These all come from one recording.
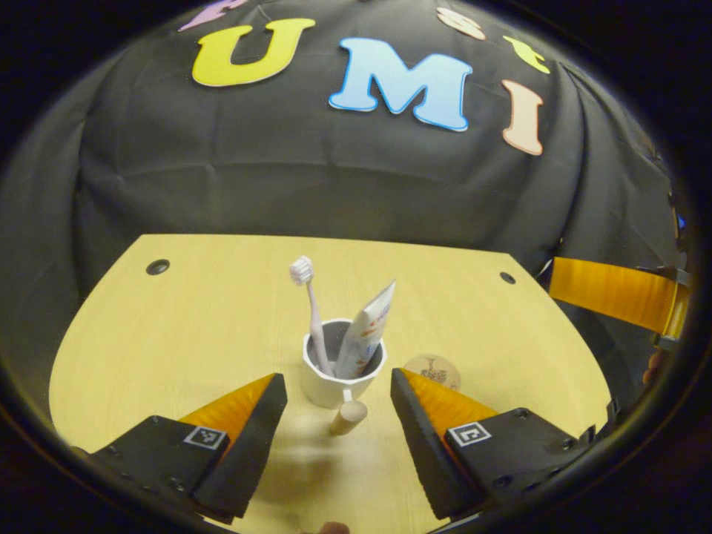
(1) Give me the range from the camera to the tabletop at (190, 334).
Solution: Around 28.3 centimeters
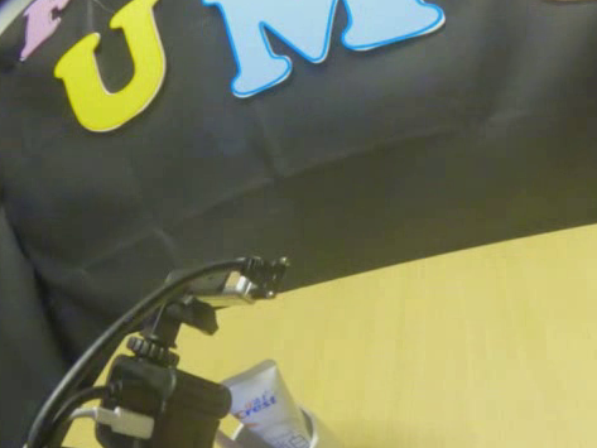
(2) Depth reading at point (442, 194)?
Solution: Around 62.2 centimeters
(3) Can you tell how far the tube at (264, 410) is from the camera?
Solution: Around 22.7 centimeters
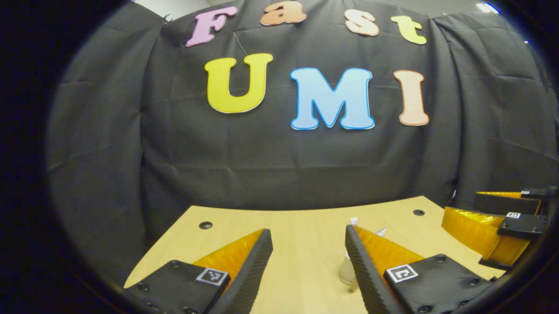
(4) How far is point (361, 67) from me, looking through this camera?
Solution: Around 66.9 centimeters
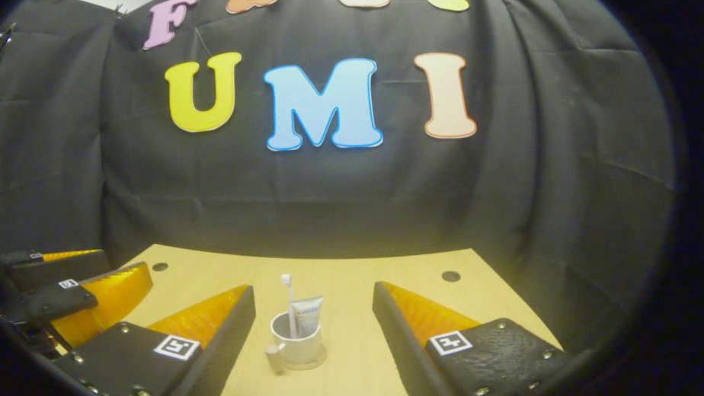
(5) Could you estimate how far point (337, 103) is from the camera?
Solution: Around 70.1 centimeters
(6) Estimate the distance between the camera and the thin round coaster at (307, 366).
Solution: Around 32.8 centimeters
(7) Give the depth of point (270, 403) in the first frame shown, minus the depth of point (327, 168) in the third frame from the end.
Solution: -57.9 centimeters
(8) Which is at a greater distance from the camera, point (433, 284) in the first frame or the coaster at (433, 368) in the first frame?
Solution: Point (433, 284) in the first frame
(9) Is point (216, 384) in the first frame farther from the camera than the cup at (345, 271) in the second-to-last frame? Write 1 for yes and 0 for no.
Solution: 0
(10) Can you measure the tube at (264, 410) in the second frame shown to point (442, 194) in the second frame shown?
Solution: Around 50.2 centimeters
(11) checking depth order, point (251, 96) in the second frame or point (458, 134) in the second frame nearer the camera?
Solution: Point (458, 134) in the second frame
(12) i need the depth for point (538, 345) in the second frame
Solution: Around 33.7 centimeters
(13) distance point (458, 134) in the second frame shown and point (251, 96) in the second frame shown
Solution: Around 35.8 centimeters
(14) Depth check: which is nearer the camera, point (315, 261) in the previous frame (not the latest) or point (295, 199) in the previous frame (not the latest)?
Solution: Point (315, 261) in the previous frame (not the latest)
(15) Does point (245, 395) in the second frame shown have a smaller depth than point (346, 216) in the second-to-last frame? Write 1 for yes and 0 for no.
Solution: 1
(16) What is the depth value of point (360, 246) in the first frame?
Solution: Around 60.1 centimeters
